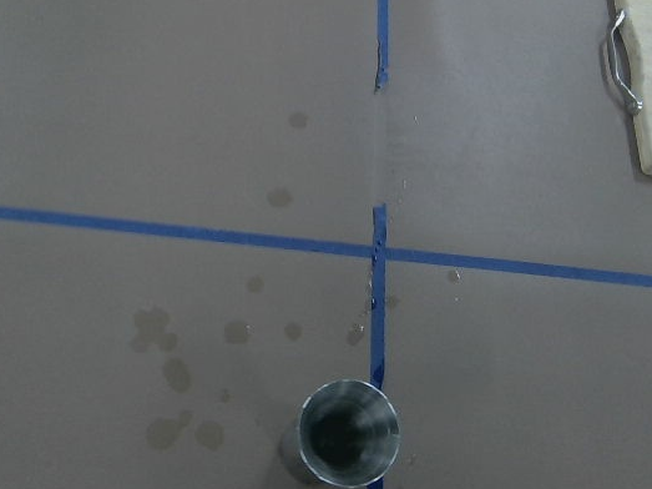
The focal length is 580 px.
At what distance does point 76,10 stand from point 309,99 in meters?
0.203

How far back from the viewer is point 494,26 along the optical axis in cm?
54.0

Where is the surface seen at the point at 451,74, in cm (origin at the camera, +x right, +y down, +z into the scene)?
(11.0, -14.9, 51.0)

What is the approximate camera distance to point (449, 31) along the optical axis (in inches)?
20.85

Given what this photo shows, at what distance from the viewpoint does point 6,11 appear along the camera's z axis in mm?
463

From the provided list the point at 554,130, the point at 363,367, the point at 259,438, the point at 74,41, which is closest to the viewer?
the point at 259,438

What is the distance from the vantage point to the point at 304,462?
35.6 cm

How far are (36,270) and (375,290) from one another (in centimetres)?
23.2

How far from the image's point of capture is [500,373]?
0.408m

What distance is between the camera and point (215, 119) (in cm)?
45.4

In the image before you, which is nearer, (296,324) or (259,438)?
(259,438)

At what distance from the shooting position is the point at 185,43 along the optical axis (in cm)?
47.9

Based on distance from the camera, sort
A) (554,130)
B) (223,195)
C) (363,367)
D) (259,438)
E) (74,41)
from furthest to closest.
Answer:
1. (554,130)
2. (74,41)
3. (223,195)
4. (363,367)
5. (259,438)

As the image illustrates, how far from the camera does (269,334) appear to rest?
0.393 m

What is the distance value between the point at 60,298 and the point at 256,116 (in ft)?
0.652

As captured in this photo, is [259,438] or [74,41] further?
[74,41]

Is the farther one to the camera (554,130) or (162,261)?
(554,130)

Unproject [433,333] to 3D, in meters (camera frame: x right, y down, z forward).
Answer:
(0.076, 0.064, 0.412)

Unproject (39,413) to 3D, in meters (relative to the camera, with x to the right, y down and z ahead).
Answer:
(-0.176, 0.104, 0.353)

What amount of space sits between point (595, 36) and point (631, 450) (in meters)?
0.378

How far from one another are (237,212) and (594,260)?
0.921 feet

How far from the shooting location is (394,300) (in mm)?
418

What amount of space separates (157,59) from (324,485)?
1.134 ft
